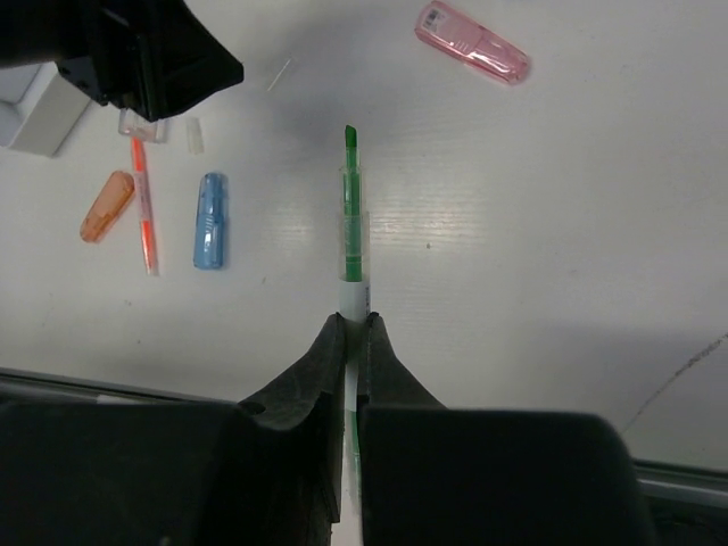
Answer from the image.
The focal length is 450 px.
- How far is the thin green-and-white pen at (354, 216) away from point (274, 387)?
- 6.2 cm
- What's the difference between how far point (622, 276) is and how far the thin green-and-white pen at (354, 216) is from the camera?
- by 14.8 cm
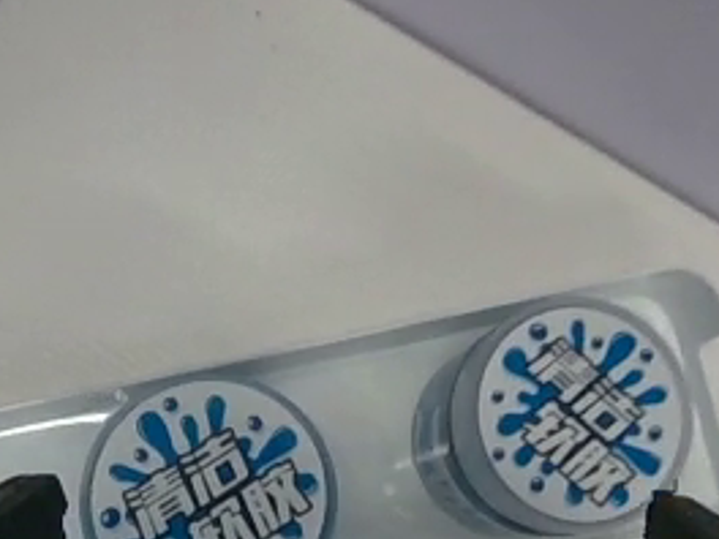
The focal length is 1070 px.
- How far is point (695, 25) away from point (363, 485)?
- 16.8 cm
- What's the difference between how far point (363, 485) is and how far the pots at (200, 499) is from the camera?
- by 7.6 cm
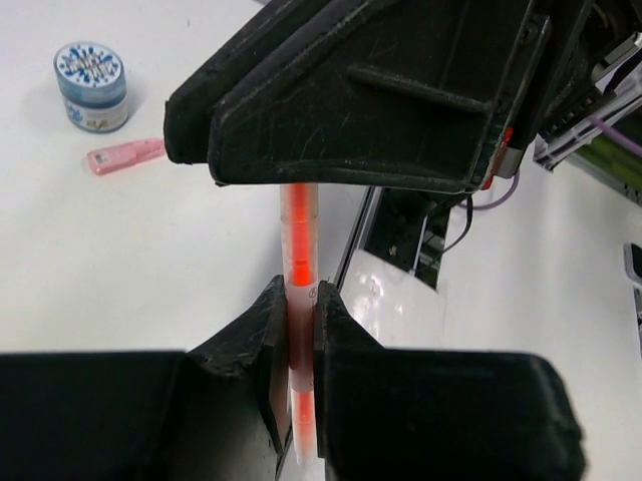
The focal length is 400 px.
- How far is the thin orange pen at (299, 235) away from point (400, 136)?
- 3.9 cm
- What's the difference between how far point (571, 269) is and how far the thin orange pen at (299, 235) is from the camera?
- by 53.8 cm
